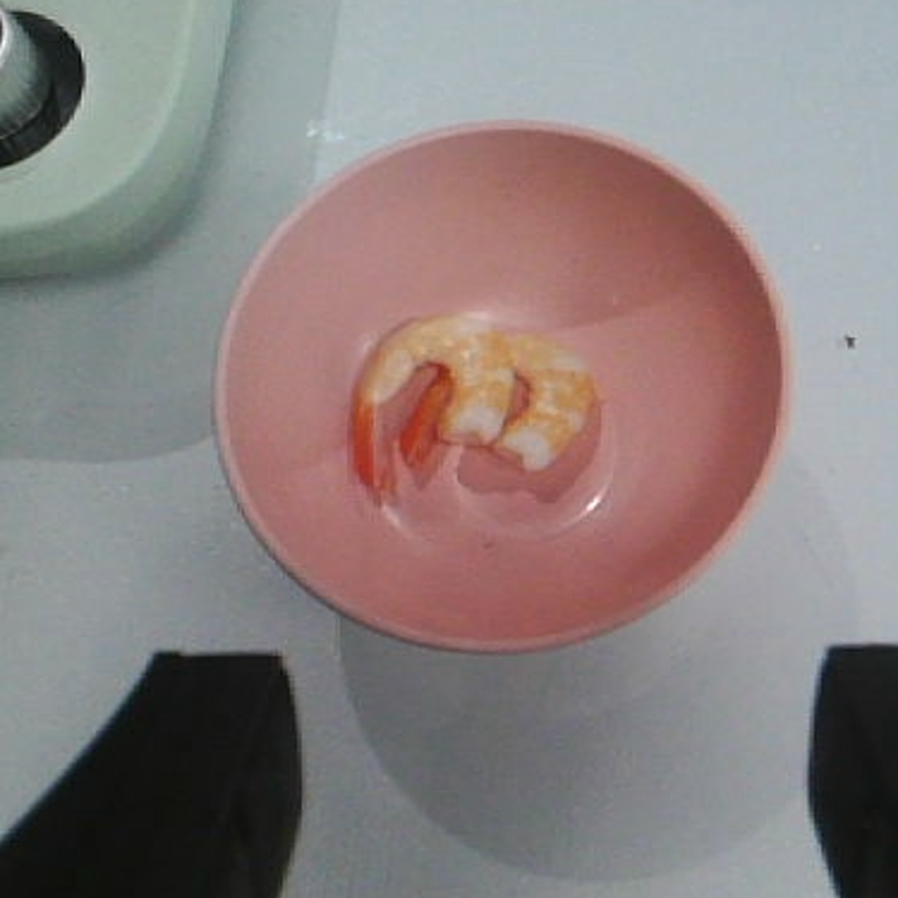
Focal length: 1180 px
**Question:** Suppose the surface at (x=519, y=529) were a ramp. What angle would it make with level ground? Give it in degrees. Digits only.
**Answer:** 0

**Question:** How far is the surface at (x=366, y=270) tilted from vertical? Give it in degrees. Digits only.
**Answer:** 24

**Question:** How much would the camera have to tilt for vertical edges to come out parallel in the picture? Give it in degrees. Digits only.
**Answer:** 68

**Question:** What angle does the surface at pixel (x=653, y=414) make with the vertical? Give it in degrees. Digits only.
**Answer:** 52

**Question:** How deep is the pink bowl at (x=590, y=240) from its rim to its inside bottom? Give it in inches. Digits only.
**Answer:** 2.0

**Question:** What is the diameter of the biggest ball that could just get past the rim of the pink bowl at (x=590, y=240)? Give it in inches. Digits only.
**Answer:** 5.0

